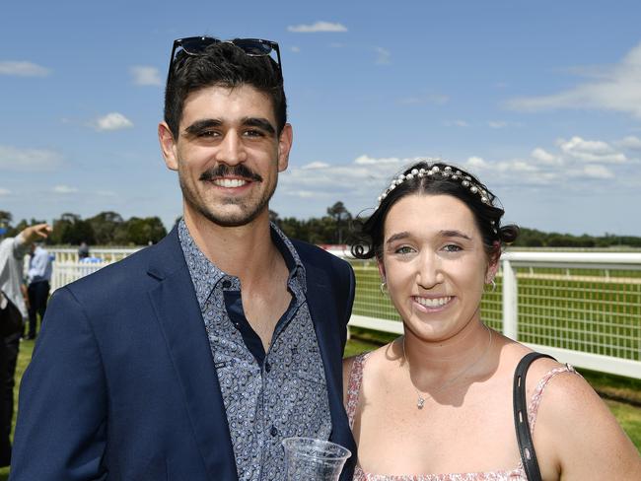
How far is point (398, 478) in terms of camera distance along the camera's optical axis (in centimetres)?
255

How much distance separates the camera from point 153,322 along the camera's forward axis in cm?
234

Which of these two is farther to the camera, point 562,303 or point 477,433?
point 562,303

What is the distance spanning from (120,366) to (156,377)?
12 centimetres

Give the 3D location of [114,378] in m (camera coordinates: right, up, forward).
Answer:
(-0.66, -0.45, 2.23)

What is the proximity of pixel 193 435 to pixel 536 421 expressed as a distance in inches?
46.1

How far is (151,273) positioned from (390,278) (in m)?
0.92

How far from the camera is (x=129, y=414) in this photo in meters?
2.22

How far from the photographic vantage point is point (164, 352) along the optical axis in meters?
2.31

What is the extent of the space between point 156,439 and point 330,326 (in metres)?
0.89

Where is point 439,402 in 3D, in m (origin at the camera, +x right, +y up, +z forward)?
(0.47, -0.64, 2.72)

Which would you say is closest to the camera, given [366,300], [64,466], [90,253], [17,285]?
[64,466]

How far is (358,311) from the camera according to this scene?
12.1 meters

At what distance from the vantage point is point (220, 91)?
8.50 ft

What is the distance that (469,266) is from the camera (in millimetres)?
2645

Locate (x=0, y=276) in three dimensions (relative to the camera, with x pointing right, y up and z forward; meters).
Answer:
(-4.14, -0.47, 8.95)

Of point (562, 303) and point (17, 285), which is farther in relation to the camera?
point (17, 285)

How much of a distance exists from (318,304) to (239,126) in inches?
31.6

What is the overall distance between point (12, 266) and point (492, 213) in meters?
8.23

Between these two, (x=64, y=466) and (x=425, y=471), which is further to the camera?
(x=425, y=471)

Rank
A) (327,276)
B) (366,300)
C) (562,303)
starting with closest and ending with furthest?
(327,276) < (562,303) < (366,300)

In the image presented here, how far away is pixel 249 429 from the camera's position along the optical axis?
2.37 metres

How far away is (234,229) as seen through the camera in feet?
8.71
